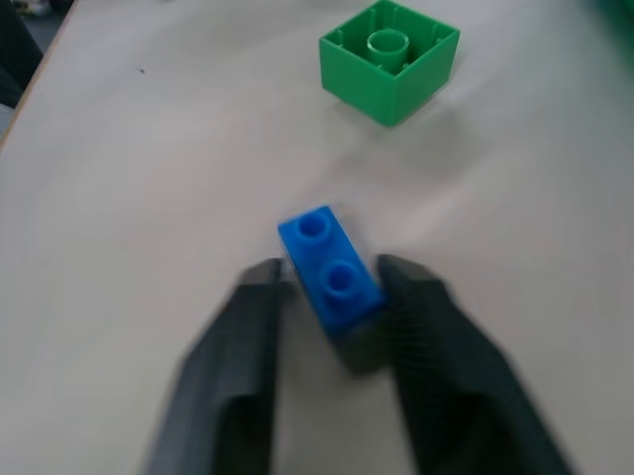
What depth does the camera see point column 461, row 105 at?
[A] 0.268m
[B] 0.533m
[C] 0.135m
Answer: [C]
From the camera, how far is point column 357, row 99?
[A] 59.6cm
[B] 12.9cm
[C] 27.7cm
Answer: [B]
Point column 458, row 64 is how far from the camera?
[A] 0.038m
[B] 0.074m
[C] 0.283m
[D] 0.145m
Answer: [D]
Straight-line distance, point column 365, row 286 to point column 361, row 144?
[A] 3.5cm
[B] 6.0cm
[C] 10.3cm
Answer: [B]
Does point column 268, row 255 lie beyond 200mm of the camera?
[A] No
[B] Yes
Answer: [A]
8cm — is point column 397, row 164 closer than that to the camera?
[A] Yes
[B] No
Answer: [B]
